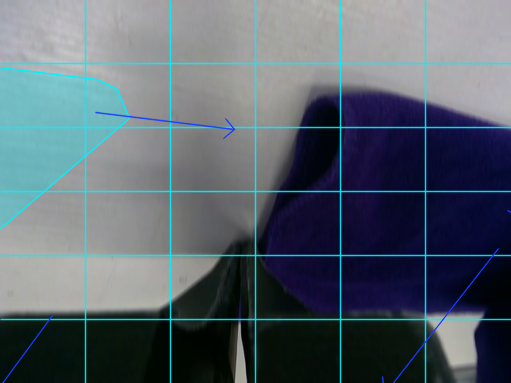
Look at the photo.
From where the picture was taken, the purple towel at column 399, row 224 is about 15.6 centimetres away.
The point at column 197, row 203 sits 12.7 centimetres from the camera.
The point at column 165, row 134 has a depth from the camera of 10.6 centimetres.
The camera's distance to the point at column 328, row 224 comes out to 14.1 centimetres.
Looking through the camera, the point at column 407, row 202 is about 14.8 centimetres away.
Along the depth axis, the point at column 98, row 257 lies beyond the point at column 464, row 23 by 2.8 centimetres.
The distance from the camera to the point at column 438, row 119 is 11.7 centimetres.
